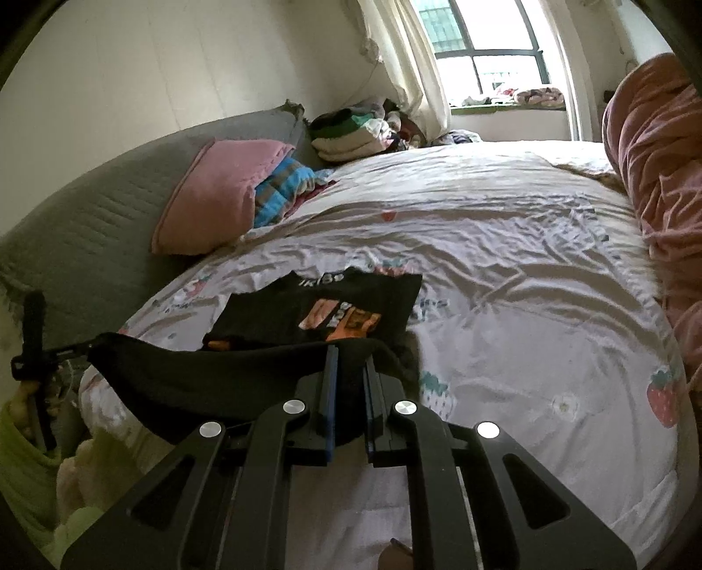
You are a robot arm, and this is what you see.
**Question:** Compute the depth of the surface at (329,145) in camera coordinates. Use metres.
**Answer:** 1.792 metres

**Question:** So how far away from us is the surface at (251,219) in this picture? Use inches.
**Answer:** 33.6 inches

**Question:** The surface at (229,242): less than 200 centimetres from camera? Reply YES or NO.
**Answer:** YES

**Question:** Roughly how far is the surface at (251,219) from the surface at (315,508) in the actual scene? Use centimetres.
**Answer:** 85.0 centimetres

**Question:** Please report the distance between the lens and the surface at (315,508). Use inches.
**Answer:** 7.5 inches

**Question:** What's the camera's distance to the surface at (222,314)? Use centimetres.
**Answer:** 53.8 centimetres

